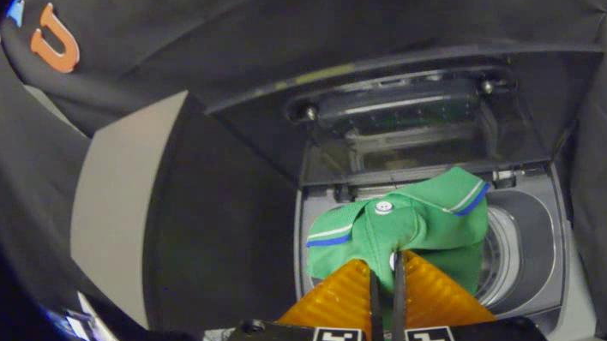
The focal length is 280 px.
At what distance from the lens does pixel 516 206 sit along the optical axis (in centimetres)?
28.7

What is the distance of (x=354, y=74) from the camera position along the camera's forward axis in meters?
0.19

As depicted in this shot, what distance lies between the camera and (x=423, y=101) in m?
0.19

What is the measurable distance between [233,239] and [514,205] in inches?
15.12

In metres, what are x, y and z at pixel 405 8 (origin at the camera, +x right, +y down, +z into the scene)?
(0.193, -0.402, 0.470)

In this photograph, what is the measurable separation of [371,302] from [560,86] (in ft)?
0.78

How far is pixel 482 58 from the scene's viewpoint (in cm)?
14.6

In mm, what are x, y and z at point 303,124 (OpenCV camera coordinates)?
(-1, -49, 260)

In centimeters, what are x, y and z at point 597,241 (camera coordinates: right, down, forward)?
(76.1, 27.1, 39.9)

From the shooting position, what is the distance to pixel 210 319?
27.4 cm

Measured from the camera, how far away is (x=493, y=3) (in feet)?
1.26

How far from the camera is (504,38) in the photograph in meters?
0.46

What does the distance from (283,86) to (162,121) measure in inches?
6.75

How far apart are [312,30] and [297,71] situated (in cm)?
16.2

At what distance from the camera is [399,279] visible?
11.1 cm

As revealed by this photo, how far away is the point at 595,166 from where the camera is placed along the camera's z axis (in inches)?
15.36

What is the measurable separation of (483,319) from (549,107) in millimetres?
230

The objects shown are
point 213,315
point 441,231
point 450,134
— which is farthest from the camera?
point 213,315

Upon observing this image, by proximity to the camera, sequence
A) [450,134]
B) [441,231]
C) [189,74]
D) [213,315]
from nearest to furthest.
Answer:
1. [441,231]
2. [450,134]
3. [213,315]
4. [189,74]

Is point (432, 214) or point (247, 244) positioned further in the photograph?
point (247, 244)

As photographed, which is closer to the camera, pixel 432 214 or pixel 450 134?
pixel 432 214

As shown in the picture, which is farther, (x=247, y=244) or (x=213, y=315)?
(x=247, y=244)

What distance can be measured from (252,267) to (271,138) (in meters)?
0.22
